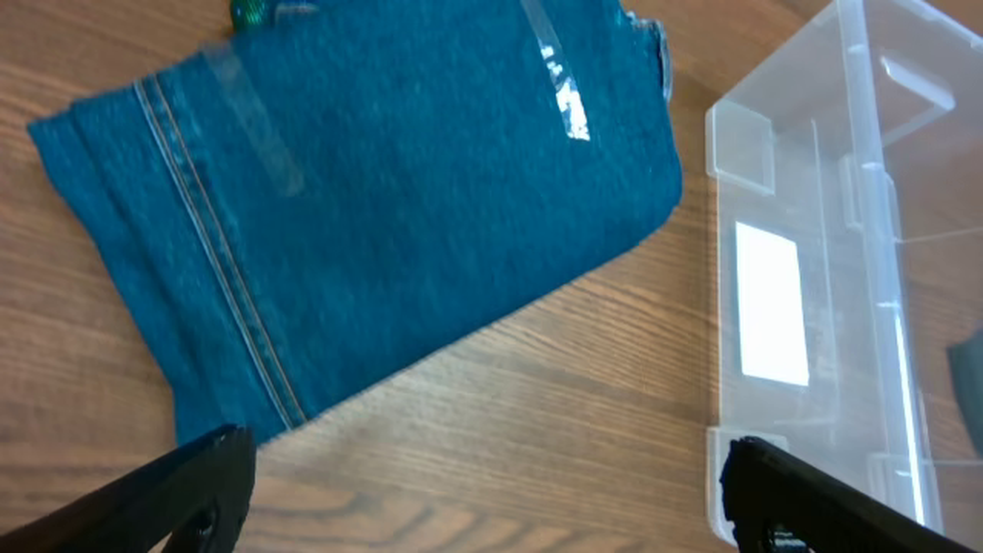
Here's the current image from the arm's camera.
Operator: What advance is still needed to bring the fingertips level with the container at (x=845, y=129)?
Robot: 23 centimeters.
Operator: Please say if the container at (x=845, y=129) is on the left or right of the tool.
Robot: Right.
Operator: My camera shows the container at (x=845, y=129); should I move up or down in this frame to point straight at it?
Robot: Up.
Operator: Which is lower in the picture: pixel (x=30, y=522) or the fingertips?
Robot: Pixel (x=30, y=522).
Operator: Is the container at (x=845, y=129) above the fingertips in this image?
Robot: Yes.
